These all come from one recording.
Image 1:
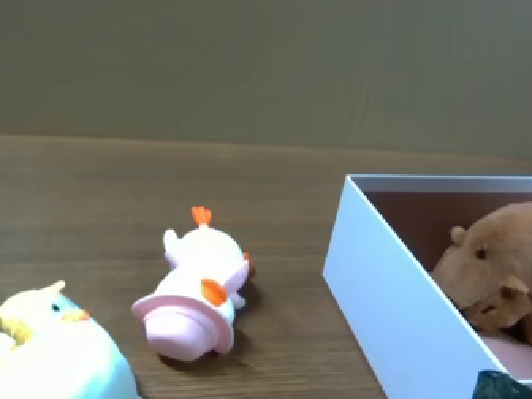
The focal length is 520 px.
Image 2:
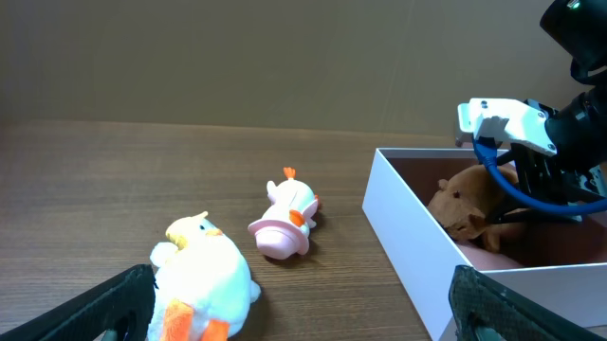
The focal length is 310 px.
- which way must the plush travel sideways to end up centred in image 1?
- Left
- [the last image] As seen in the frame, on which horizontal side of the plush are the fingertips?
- Left
